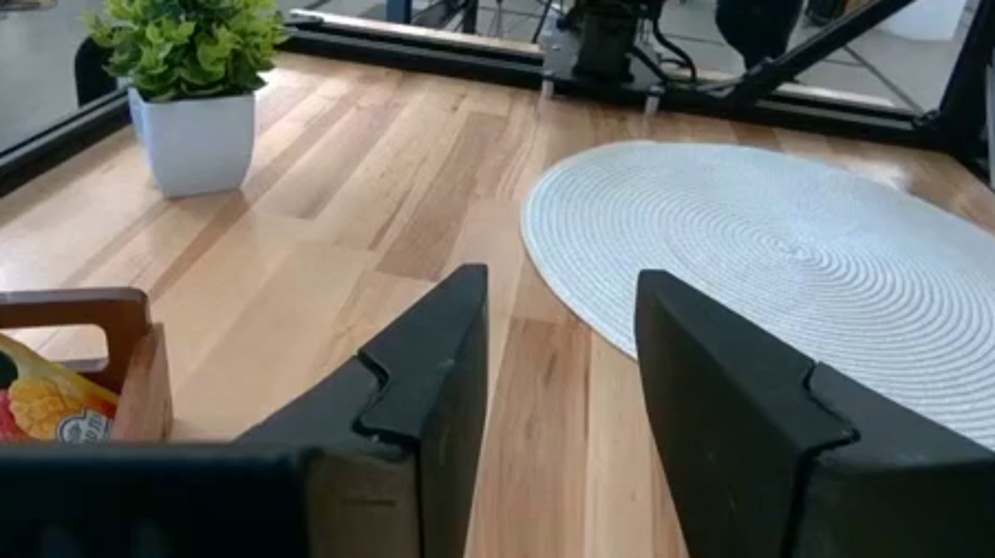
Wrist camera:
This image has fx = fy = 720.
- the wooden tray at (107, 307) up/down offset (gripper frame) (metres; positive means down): 0.080
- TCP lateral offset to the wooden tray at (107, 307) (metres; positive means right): -0.162
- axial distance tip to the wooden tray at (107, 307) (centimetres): 13.6
